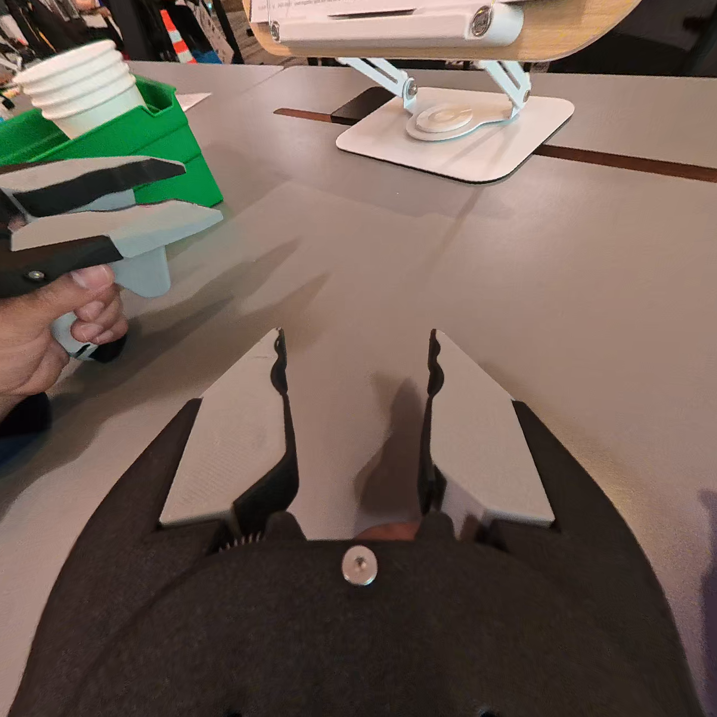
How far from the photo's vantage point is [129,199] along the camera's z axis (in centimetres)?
21.2

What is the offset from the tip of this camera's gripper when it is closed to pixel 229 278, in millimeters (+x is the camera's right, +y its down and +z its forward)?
(-118, -59, 124)

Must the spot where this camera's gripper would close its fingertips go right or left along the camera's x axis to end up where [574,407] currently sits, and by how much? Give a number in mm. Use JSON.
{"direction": "right", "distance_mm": 115}

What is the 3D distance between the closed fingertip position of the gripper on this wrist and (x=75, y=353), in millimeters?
225

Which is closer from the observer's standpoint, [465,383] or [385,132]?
[465,383]

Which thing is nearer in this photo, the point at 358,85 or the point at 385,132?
the point at 385,132

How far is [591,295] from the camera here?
19.3 cm

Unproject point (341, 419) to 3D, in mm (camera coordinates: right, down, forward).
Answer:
(-10, 37, 182)

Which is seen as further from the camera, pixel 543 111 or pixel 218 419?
pixel 543 111

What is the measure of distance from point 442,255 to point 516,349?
0.099 meters

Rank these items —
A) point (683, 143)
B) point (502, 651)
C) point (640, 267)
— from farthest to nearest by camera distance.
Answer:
point (683, 143) → point (640, 267) → point (502, 651)

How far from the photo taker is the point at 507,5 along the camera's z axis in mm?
169

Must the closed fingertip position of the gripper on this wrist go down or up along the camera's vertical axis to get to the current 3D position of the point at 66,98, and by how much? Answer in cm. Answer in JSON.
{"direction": "up", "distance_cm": 20.7}

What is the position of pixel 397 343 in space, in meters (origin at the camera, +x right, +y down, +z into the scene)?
(0.026, -0.010, 0.203)

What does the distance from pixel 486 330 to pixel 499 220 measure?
0.113 meters

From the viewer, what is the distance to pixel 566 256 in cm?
21.4

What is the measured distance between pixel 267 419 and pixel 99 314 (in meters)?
0.202

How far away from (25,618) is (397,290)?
28.5 centimetres

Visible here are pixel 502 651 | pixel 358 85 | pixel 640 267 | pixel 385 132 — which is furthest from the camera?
pixel 358 85

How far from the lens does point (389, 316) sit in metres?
0.217

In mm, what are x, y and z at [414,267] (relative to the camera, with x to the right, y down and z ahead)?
(44, -72, 239)

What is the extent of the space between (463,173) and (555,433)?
0.251 m

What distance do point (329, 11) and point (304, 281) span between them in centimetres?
20.8

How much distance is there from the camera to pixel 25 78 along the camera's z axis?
0.250 meters

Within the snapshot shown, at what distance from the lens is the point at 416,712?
36 millimetres

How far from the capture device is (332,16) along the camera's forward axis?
235 millimetres

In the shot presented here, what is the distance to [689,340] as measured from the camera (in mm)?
167
